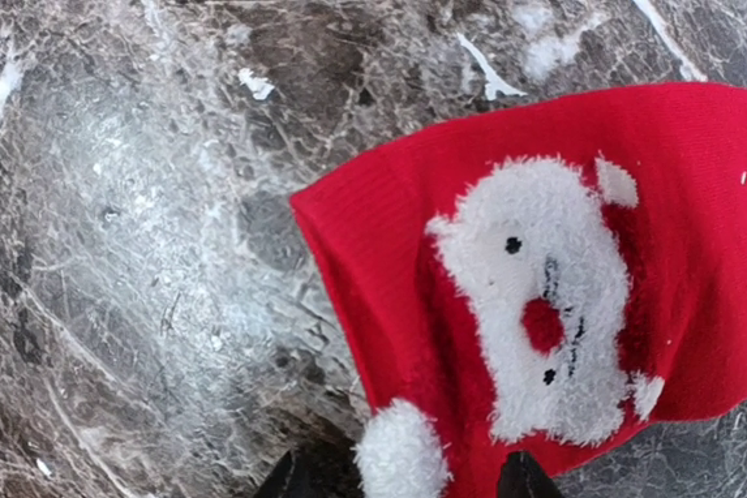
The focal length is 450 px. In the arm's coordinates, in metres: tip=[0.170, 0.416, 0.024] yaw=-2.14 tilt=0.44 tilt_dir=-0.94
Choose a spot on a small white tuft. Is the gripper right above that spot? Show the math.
Small white tuft: at (400, 460)
Spot straight below the gripper: (410, 471)
Error right in the image: about -0.003 m
Error up in the image: about 0.006 m
Image right, in the arm's axes = (cos(yaw), sin(yaw)) = (cos(-2.14), sin(-2.14)) = (-0.539, -0.842)
Image up, in the arm's axes = (-sin(yaw), cos(yaw)) = (0.842, -0.539)
Move = error right * image right + error up * image up = -0.003 * (-0.539, -0.842) + 0.006 * (0.842, -0.539) = (0.007, -0.001) m
Target = tip + move = (0.170, 0.416) + (0.007, -0.001) = (0.177, 0.415) m
Distance to move = sqrt(0.007^2 + (-0.001)^2) = 0.007 m
Lined up (within 0.02 m)? 0.007 < 0.02, so yes
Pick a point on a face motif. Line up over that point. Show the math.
Face motif: at (528, 252)
Spot straight below the gripper: (410, 471)
Error right in the image: about 0.023 m
Error up in the image: about 0.041 m
Image right, in the arm's axes = (cos(yaw), sin(yaw)) = (cos(-2.14), sin(-2.14)) = (-0.539, -0.842)
Image up, in the arm's axes = (-sin(yaw), cos(yaw)) = (0.842, -0.539)
Move = error right * image right + error up * image up = 0.023 * (-0.539, -0.842) + 0.041 * (0.842, -0.539) = (0.022, -0.041) m
Target = tip + move = (0.170, 0.416) + (0.022, -0.041) = (0.192, 0.375) m
Distance to move = sqrt(0.022^2 + (-0.041)^2) = 0.047 m
Lined up before the move (within 0.02 m)? 0.047 >= 0.02, so no
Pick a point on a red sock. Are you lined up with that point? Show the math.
Red sock: at (561, 275)
Spot straight below the gripper: (410, 471)
Error right in the image: about 0.029 m
Error up in the image: about 0.036 m
Image right, in the arm's axes = (cos(yaw), sin(yaw)) = (cos(-2.14), sin(-2.14)) = (-0.539, -0.842)
Image up, in the arm's axes = (-sin(yaw), cos(yaw)) = (0.842, -0.539)
Move = error right * image right + error up * image up = 0.029 * (-0.539, -0.842) + 0.036 * (0.842, -0.539) = (0.015, -0.044) m
Target = tip + move = (0.170, 0.416) + (0.015, -0.044) = (0.185, 0.372) m
Distance to move = sqrt(0.015^2 + (-0.044)^2) = 0.046 m
Lined up (within 0.02 m)? 0.046 >= 0.02, so no
